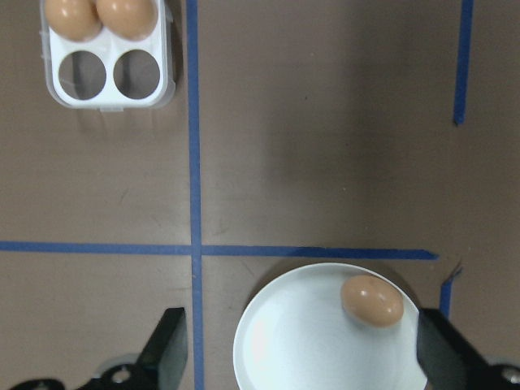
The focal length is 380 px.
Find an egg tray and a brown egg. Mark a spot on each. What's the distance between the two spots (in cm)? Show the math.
Egg tray: at (110, 72), depth ≈ 31.8 cm
Brown egg: at (131, 19), depth ≈ 29.8 cm
Difference in the image plane ≈ 4.3 cm
Depth difference = 31.8 - 29.8 = 2.0 cm
Distance = √(difference in the image plane² + depth difference²) = √(4.3² + 2.0²) = 4.7 cm
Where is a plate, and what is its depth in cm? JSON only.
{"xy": [298, 341], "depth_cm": 36.8}
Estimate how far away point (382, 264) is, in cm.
36.1
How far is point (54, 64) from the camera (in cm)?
32.0
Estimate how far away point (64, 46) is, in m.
0.317
